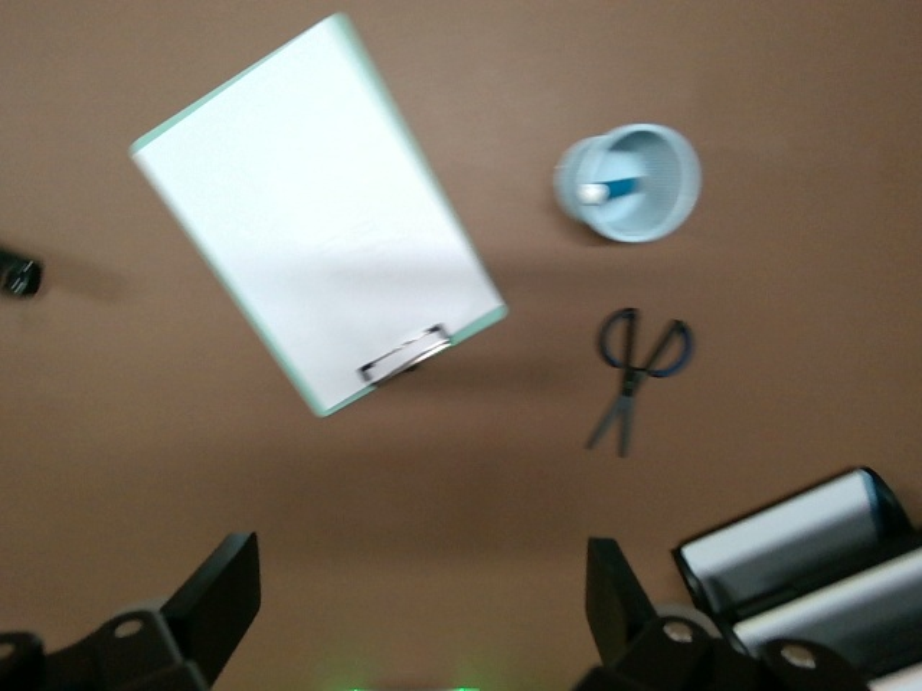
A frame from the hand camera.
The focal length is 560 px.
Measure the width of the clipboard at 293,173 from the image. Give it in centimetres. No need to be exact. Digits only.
23
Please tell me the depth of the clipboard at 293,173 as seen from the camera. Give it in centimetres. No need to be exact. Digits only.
51
